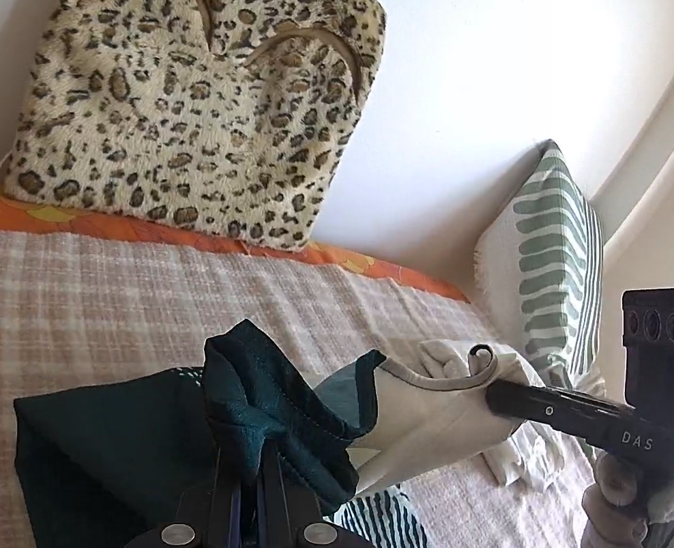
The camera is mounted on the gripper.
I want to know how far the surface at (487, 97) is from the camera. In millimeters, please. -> 691 millimeters
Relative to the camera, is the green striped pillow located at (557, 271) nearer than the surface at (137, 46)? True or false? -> false
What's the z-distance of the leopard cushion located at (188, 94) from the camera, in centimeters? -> 37.6 centimeters
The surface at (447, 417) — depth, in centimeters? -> 21.4 centimeters
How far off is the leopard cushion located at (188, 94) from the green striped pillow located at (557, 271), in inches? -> 31.3 inches
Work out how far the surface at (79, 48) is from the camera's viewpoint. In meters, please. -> 0.288 meters
